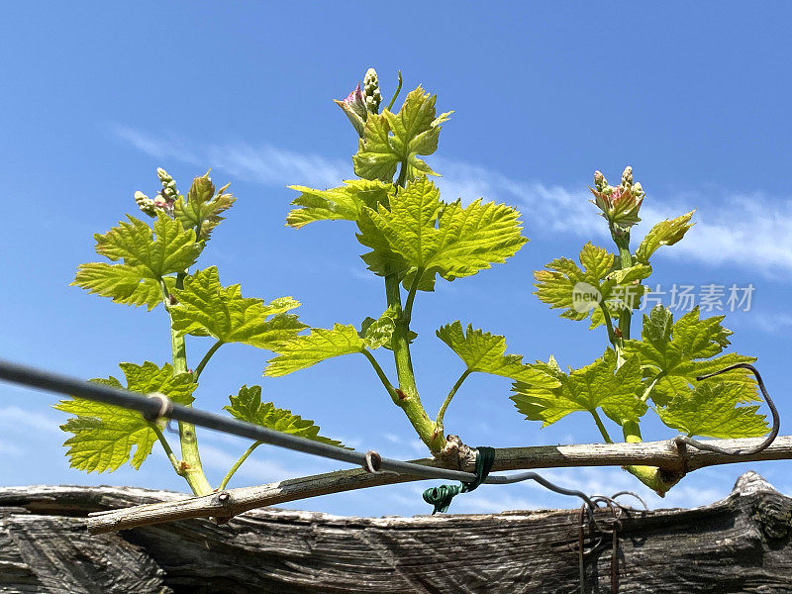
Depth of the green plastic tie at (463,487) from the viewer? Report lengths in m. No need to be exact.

Roughly 0.41 meters.

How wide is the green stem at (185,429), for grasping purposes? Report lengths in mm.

Roughly 6 millimeters.

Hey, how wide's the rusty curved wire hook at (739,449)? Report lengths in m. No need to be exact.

Roughly 0.04 meters.

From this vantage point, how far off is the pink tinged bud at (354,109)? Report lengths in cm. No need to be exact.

Roughly 44 centimeters.

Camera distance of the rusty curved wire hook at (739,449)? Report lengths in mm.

Roughly 408 millimeters.

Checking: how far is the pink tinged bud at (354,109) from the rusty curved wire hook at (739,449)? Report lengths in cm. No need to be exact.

Roughly 20 centimeters.

